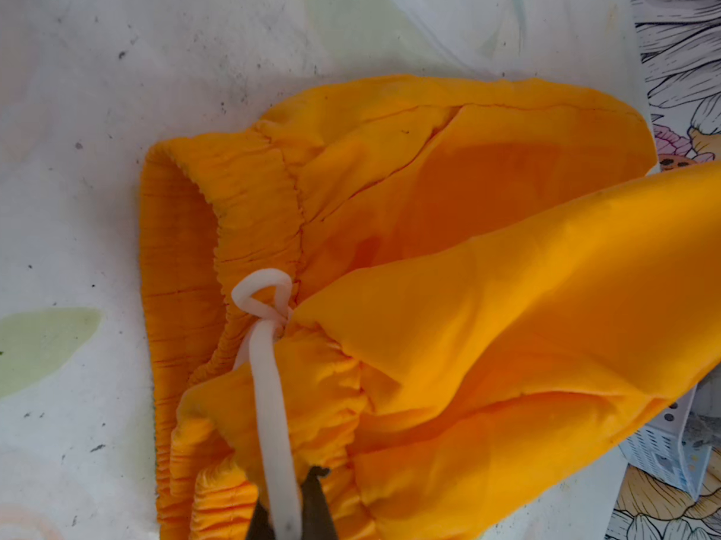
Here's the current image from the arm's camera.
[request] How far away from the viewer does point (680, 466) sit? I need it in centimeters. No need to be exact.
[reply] 57cm.
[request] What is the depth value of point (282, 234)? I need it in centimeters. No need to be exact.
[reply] 14cm.
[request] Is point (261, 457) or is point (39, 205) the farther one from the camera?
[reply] Point (39, 205).
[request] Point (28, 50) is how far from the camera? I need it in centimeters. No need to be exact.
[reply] 11cm.
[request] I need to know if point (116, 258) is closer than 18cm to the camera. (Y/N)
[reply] Y.
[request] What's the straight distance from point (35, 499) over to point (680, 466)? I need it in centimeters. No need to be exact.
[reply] 69cm.
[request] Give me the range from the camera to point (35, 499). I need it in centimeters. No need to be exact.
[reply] 13cm.
